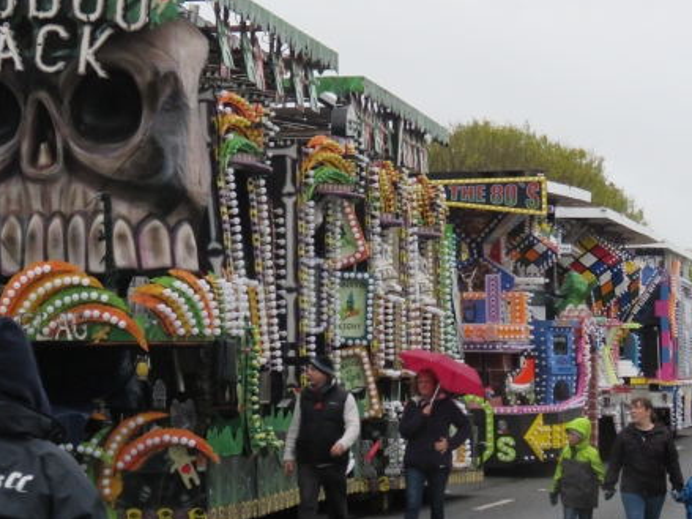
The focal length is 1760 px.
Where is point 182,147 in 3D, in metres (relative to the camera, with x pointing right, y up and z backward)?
(-1.34, 0.92, -14.48)

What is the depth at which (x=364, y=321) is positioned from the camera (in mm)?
18451

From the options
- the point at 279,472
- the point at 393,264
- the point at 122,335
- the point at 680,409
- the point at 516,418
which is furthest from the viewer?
the point at 680,409

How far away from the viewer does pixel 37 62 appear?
14474 mm

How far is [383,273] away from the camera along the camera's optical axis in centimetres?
1909

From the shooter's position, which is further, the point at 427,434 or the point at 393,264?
the point at 393,264

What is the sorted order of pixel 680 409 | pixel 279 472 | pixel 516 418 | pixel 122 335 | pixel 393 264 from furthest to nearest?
pixel 680 409, pixel 516 418, pixel 393 264, pixel 279 472, pixel 122 335

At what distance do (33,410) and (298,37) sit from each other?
41.3ft

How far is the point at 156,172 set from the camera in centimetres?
1437

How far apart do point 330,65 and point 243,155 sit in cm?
287

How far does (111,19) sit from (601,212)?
20.1 metres

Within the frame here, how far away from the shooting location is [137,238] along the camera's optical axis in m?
14.6

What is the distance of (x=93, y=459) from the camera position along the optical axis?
14370 mm

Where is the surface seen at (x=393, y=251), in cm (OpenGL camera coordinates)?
(53, 9, -1989)

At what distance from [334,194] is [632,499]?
4.83 m

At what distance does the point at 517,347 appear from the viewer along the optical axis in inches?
1015

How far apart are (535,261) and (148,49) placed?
14911 millimetres

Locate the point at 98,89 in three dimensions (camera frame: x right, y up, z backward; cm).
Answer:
(-207, 142, -1476)

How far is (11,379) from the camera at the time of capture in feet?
15.2

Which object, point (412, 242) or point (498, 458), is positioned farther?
point (498, 458)

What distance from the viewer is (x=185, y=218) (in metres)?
14.6

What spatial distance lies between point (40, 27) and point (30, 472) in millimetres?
10448

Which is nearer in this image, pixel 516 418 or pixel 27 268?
pixel 27 268
